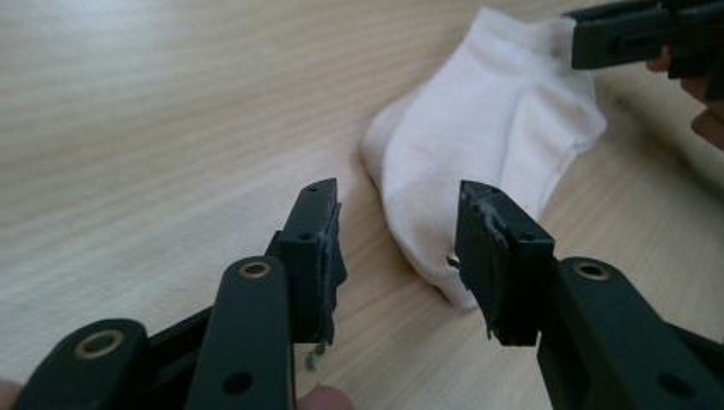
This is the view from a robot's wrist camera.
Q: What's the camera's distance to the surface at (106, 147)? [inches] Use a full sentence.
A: The surface at (106, 147) appears at a camera distance of 4.3 inches.
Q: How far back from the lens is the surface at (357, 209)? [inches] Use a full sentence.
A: From the lens, the surface at (357, 209) is about 5.2 inches away.
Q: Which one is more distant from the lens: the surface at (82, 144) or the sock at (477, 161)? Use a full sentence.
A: In terms of distance to the camera, between the surface at (82, 144) and the sock at (477, 161) the larger belongs to the sock at (477, 161).
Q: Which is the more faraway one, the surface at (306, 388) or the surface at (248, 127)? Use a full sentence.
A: Measured from the camera, the farther of the surface at (306, 388) and the surface at (248, 127) is the surface at (248, 127).
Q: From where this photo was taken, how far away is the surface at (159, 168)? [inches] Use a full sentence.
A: The estimated depth of the surface at (159, 168) from the camera is 4.4 inches.
